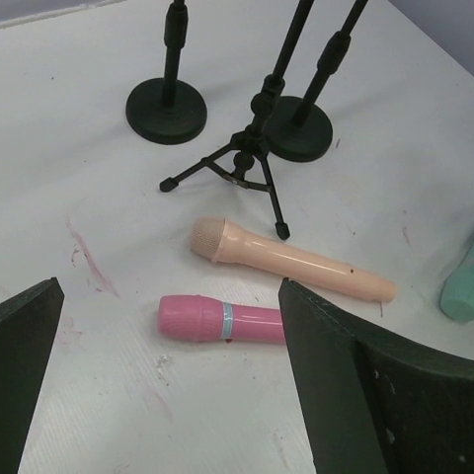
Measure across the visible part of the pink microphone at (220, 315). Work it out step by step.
True span ≈ 3.6 cm
Edge pixels: (220, 338), (221, 301)
Span in pixels = √((221 - 220)² + (338 - 301)²) = 37 px
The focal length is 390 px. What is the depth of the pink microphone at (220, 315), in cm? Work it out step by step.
Depth = focal length · true span / span in pixels = 390 · 3.6 / 37 = 37.9 cm
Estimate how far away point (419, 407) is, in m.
0.061
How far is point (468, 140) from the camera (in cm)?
58.1
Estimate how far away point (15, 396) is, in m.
0.111
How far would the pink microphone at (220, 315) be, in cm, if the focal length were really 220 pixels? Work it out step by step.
Depth = focal length · true span / span in pixels = 220 · 3.6 / 37 = 21.4 cm
